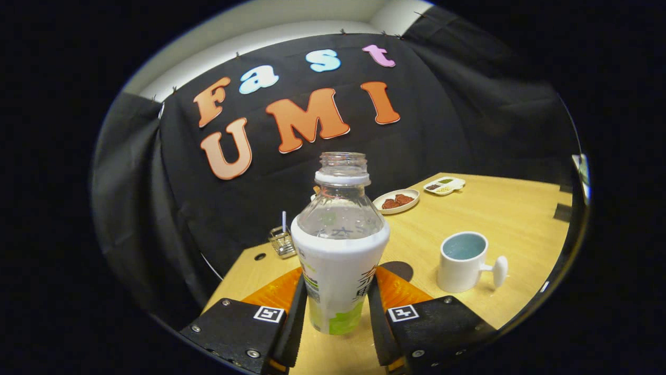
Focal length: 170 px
**How far back from the lens is point (319, 321)? Tell me briefly.**
11.7 cm, roughly.

**dist point (480, 183) to point (378, 93)? Tell me briefly.**
Just about 74.8 cm.

**What's the distance to point (378, 93) from the camera position? Answer in a sentence.**
That's 81.8 cm.

